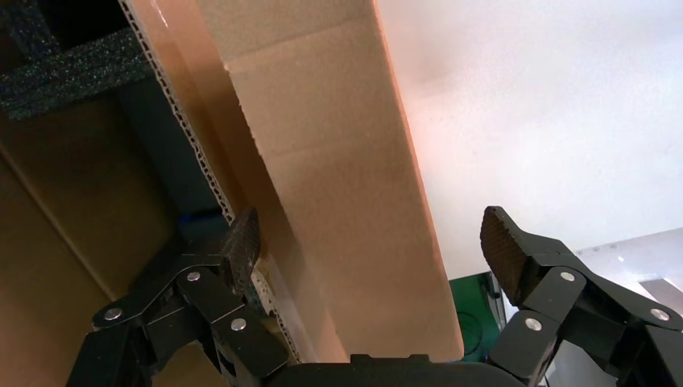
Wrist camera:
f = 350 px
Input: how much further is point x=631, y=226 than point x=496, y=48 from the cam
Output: About 75 mm
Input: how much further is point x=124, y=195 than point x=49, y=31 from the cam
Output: About 153 mm
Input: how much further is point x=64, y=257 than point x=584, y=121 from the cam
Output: About 53 mm
